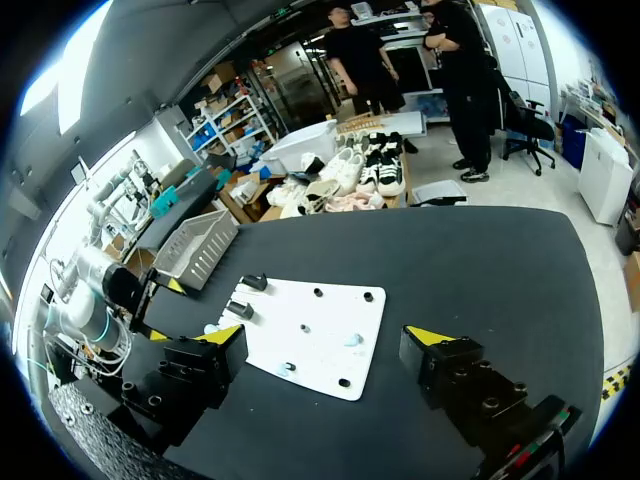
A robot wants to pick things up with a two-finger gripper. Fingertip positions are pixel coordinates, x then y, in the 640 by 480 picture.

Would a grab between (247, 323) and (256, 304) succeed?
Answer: Yes

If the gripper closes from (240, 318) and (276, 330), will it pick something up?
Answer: No

